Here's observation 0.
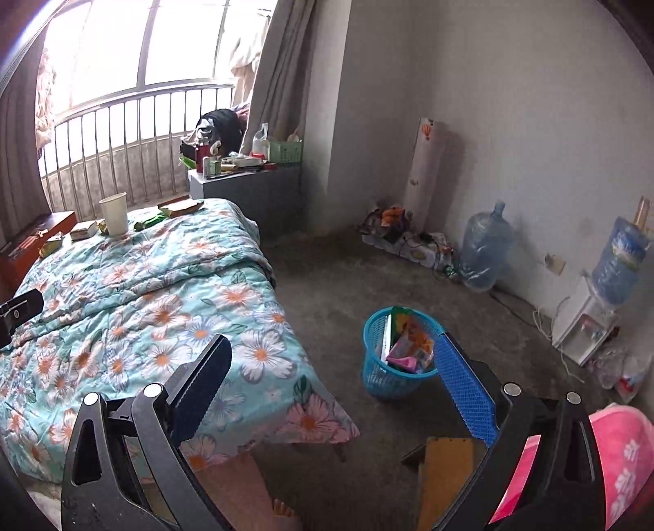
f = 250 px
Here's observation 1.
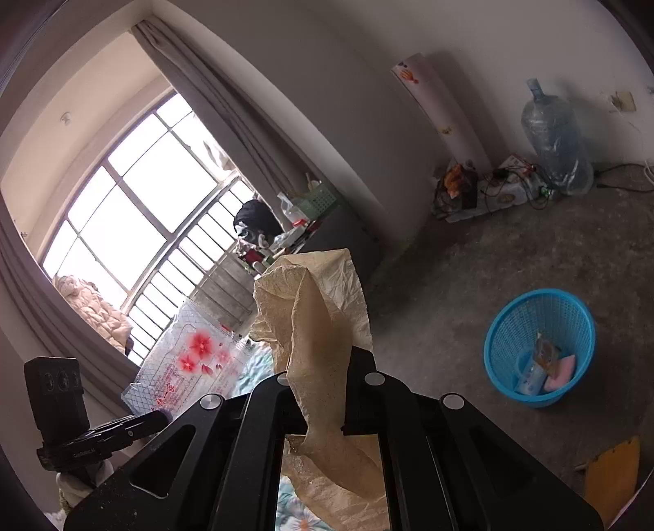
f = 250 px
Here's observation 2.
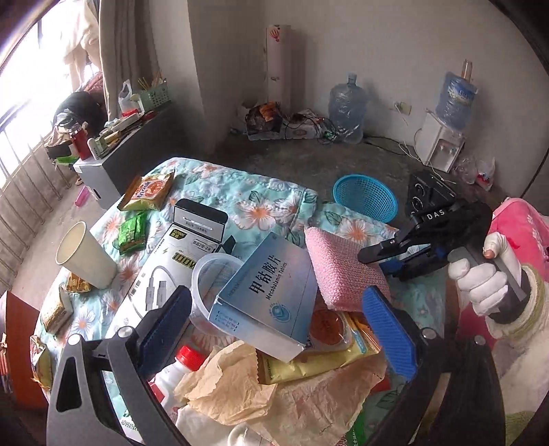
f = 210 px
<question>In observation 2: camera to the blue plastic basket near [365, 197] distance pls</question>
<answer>82.5 cm.</answer>
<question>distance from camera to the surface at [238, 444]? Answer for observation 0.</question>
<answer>17.5 cm.</answer>
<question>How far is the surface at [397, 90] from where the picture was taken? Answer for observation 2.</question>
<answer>105.0 cm.</answer>
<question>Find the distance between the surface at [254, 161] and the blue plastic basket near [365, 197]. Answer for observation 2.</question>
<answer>66.3 cm.</answer>
